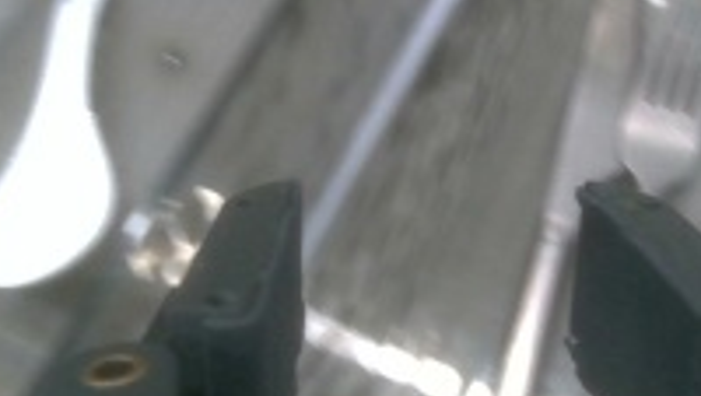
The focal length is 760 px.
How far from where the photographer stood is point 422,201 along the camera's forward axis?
0.195m

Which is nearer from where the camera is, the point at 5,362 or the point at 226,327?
the point at 226,327

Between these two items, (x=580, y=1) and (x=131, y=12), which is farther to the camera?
(x=131, y=12)

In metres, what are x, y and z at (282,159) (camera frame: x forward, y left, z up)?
(0.201, 0.018, 0.010)

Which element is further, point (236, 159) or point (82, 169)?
point (82, 169)

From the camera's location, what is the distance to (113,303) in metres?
0.230

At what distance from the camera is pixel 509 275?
0.215 m

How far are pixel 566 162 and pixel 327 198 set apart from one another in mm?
73

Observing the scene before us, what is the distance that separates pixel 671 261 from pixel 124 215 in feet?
0.646

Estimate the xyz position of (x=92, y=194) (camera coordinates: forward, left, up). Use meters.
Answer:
(0.229, 0.076, 0.001)

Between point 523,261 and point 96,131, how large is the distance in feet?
0.457

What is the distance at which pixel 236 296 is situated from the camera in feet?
0.254

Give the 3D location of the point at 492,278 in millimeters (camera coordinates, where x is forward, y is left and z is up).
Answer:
(215, -40, -23)

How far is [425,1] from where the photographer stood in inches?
10.29

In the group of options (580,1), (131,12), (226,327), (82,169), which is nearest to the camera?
(226,327)

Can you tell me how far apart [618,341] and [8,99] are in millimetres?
248

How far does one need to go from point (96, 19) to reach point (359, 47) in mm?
108

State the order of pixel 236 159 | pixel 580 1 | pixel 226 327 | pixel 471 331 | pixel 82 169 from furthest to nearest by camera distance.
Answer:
pixel 580 1 → pixel 82 169 → pixel 471 331 → pixel 236 159 → pixel 226 327

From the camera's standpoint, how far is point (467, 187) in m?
0.228

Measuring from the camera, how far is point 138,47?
27.7 cm

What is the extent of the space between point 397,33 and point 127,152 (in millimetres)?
98

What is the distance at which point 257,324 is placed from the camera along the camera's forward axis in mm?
74

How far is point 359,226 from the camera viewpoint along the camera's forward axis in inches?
6.44
